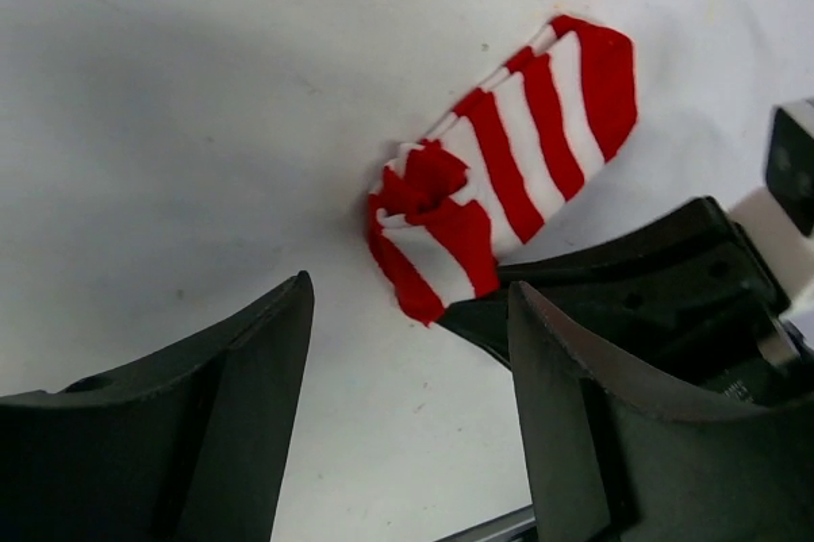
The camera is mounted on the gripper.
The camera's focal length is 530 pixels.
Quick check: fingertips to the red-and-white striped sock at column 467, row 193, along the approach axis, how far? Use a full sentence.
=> Counting only the direction the gripper points, the red-and-white striped sock at column 467, row 193 is ahead of the jaw tips by 0.057 m.
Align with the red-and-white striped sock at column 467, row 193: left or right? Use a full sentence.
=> With respect to the fingers, the red-and-white striped sock at column 467, row 193 is located on the right.
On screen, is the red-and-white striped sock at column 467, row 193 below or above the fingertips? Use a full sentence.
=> The red-and-white striped sock at column 467, row 193 appears above the fingertips in the 2D image.
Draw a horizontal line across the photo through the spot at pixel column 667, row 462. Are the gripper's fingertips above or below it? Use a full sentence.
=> The gripper's fingertips appear above the spot at pixel column 667, row 462 in the photo.
